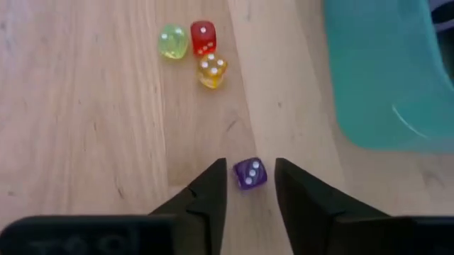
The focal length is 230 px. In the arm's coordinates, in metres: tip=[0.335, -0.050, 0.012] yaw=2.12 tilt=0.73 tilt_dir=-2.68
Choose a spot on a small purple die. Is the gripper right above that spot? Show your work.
Small purple die: pixel (250, 174)
Going straight down, the gripper lands at: (248, 171)
Error right in the image ≈ 0.000 m
Error up in the image ≈ -0.001 m
Image right, in the arm's axes = (cos(yaw), sin(yaw)) = (cos(2.12), sin(2.12)) = (-0.522, 0.853)
Image up, in the arm's axes = (-sin(yaw), cos(yaw)) = (-0.853, -0.522)
Move = error right × image right + error up × image up = 0.000 × (-0.522, 0.853) + (-0.001) × (-0.853, -0.522) = (0.001, 0.001) m
Goal = tip + move = (0.335, -0.050) + (0.001, 0.001) = (0.336, -0.049) m
Distance to move = √(0.001² + 0.001²) = 0.001 m
Lined up (within 0.02 m)? 0.001 < 0.02, so yes
